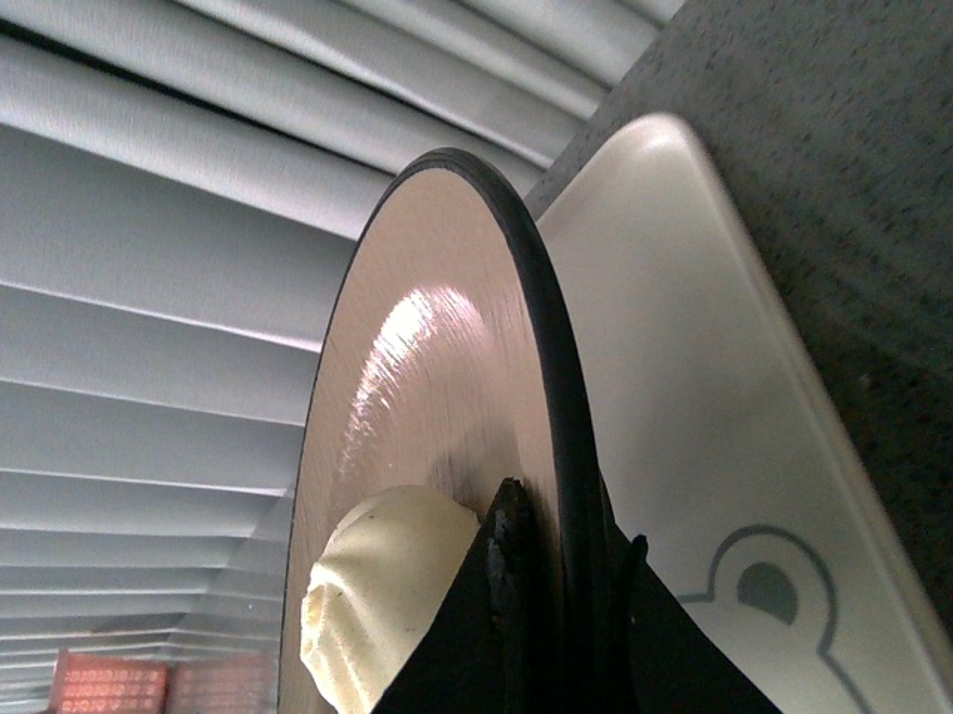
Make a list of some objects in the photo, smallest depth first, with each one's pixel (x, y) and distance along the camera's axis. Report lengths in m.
cream plastic object: [383, 576]; 0.127 m
cream plastic object: [719, 439]; 0.172 m

